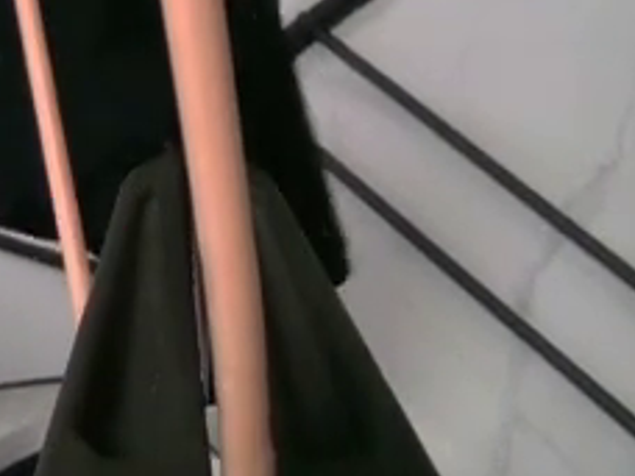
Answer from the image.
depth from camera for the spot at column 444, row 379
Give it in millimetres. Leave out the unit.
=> 1119
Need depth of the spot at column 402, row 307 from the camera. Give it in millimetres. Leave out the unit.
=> 1156
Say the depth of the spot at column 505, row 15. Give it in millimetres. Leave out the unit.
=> 1353
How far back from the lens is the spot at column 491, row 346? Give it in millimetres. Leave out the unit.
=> 1139
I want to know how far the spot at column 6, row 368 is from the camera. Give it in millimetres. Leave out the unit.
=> 1093
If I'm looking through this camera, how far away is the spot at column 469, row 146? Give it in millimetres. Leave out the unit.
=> 1253
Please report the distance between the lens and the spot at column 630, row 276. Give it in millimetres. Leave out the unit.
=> 1179
